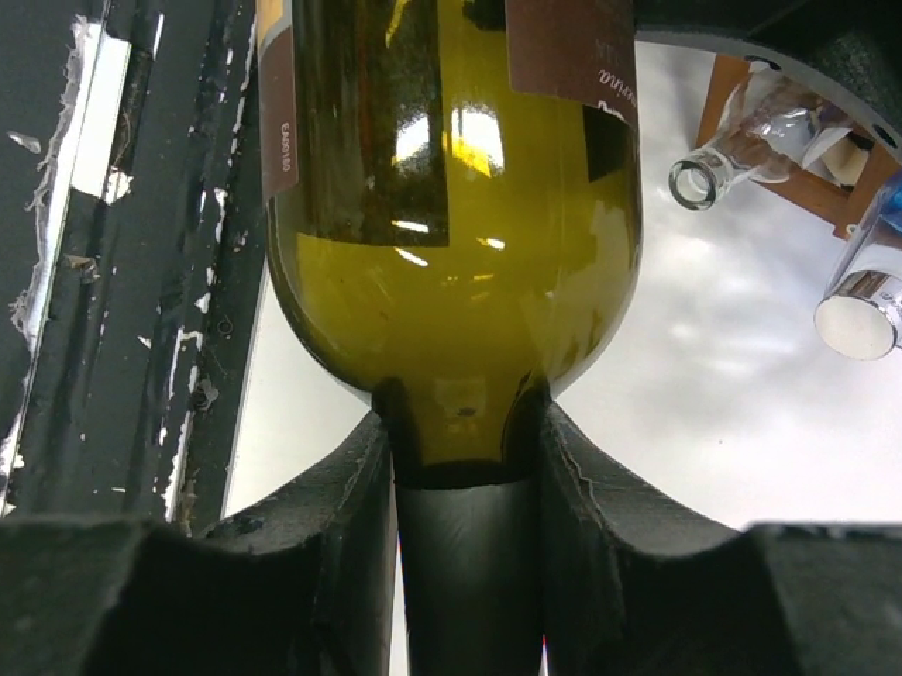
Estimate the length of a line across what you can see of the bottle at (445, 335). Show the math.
Actual size ≈ 6.0 cm
Opposite edges: (301, 341), (614, 328)
Size in the image = sqrt((614 - 301)^2 + (341 - 328)^2) = 313 px
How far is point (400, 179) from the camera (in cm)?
9.9
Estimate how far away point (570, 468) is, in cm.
9.8
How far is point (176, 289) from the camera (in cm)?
26.6
